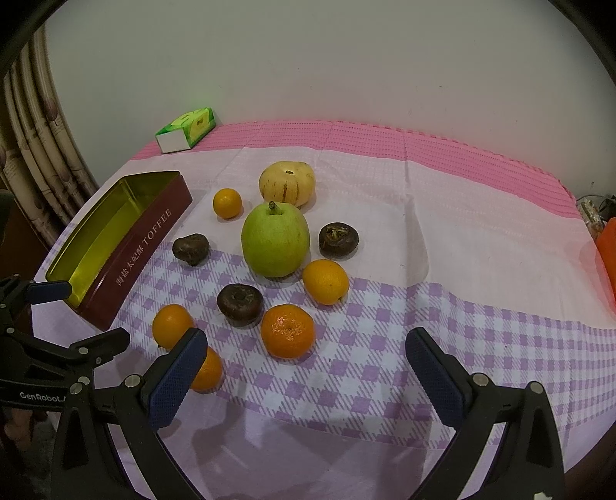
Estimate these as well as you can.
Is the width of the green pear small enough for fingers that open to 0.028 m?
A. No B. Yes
A. No
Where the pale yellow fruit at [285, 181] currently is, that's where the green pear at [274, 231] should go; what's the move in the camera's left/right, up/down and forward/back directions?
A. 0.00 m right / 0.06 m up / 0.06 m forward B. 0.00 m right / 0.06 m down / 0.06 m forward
A. 0.00 m right / 0.06 m up / 0.06 m forward
